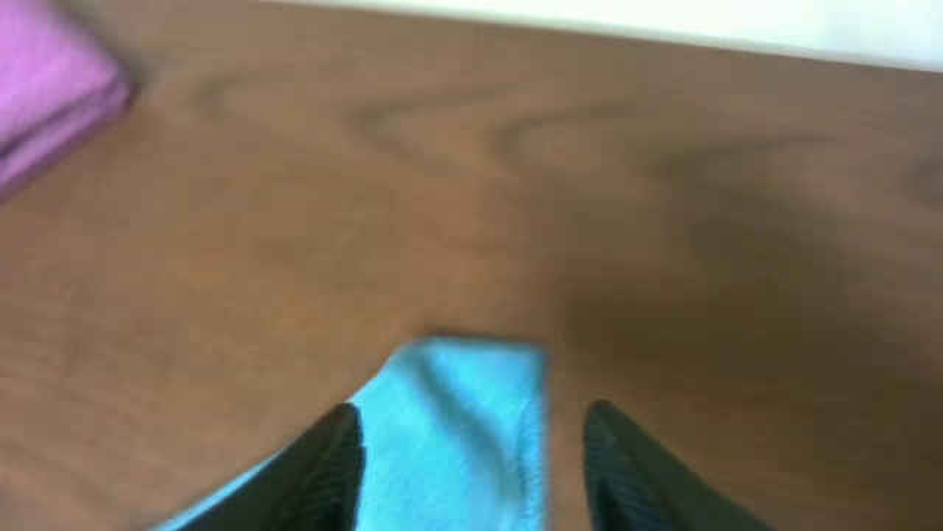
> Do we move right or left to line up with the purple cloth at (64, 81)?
left
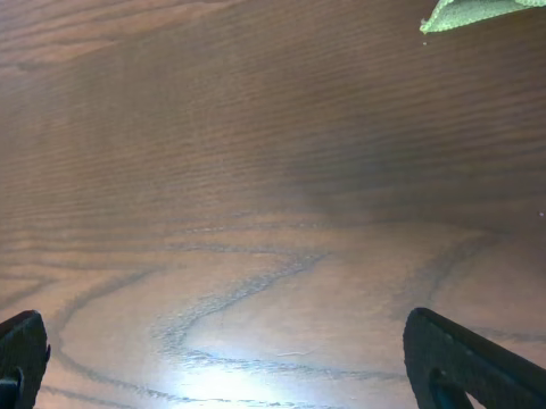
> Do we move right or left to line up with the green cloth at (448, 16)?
right
